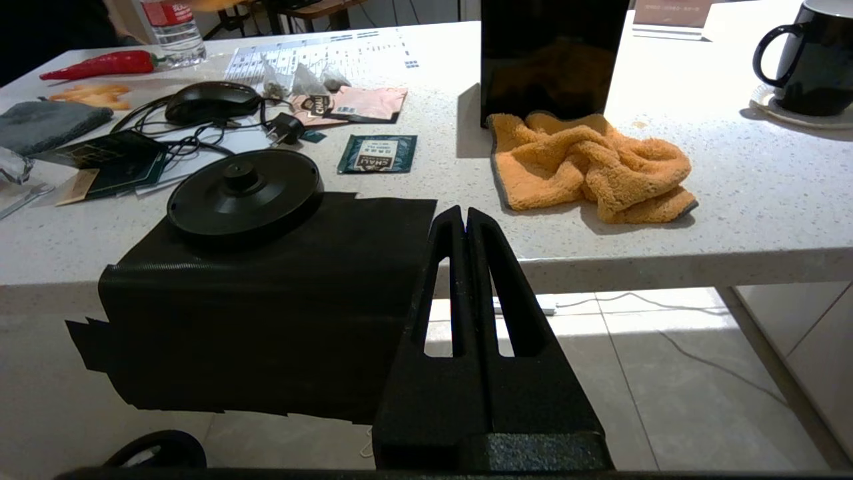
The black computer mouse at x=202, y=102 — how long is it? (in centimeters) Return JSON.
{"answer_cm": 11.1}

